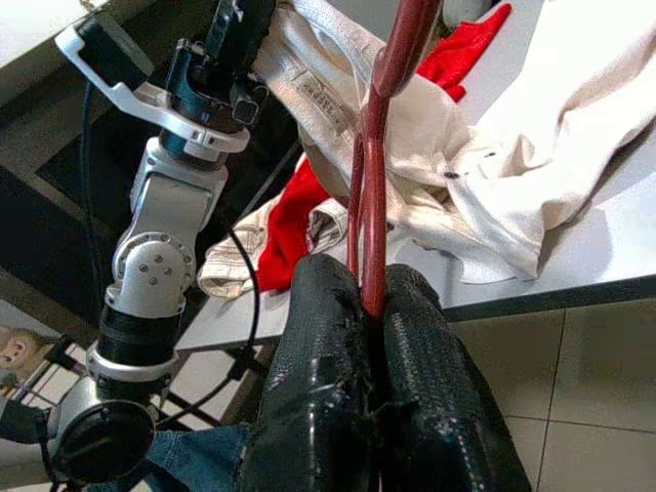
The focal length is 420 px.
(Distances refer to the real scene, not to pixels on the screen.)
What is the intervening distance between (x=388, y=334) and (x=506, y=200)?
0.221 meters

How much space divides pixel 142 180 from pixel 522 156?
26.4cm

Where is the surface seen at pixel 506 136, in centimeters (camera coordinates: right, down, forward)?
(13.9, -8.2, 31.9)

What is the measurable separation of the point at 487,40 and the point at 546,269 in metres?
0.536

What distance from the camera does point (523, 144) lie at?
296 mm

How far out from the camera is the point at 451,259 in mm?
315

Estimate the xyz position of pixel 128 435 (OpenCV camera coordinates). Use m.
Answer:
(-0.147, 0.141, 0.302)

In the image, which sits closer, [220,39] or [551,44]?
[220,39]

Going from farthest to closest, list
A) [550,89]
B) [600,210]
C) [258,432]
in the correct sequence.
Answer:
[550,89] → [600,210] → [258,432]

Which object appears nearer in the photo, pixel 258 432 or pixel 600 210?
pixel 258 432

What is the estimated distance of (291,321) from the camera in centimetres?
7.0

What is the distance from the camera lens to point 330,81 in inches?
10.25

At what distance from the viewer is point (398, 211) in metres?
0.301

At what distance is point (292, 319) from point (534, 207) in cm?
22.4

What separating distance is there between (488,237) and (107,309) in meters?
0.267

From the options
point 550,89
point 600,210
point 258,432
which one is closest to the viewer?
point 258,432

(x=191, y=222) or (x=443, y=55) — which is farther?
(x=443, y=55)

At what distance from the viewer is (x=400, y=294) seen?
0.249 ft

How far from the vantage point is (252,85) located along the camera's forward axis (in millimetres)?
265

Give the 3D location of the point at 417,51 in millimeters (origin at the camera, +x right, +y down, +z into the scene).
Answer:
(16, -33, 71)

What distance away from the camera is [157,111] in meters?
0.259

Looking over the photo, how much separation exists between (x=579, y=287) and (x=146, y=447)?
31.7 centimetres

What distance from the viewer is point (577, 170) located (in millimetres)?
251
